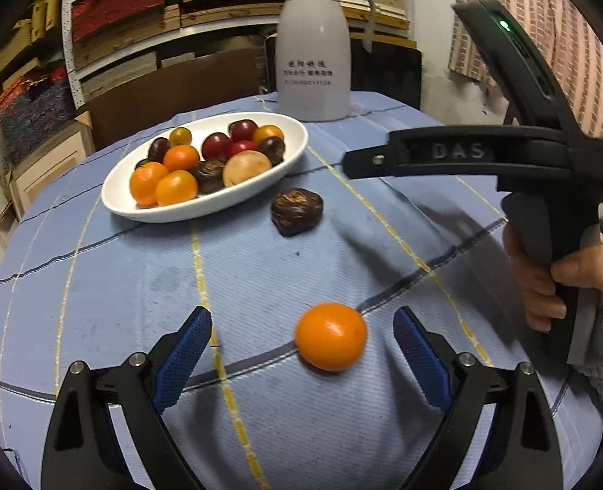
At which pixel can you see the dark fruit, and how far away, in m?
[296, 216], 0.182 m

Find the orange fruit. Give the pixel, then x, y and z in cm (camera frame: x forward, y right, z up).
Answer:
(331, 347), at (10.5, 1.4, -4.8)

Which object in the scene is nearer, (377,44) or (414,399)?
(414,399)

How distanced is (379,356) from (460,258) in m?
0.112

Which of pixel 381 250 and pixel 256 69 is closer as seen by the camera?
pixel 381 250

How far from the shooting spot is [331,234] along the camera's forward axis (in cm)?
19.3

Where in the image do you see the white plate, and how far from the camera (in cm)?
(121, 200), 21.4 cm

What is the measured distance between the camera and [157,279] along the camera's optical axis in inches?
6.43

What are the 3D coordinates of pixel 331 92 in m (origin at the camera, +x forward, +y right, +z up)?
(0.350, 0.050, 0.258)

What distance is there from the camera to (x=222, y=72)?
2.801 feet

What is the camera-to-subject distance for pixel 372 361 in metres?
0.122

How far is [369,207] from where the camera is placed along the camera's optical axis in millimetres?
216

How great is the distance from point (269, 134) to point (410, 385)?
265 millimetres

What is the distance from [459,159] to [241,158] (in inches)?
6.52

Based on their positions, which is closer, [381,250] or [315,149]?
[381,250]

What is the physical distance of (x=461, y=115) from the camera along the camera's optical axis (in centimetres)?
108.1

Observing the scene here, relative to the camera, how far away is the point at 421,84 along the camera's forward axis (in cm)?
113.3

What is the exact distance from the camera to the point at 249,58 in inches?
33.72

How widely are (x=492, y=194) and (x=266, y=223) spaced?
0.919 ft

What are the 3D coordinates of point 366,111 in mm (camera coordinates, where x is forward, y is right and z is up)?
(429, 134, 274)
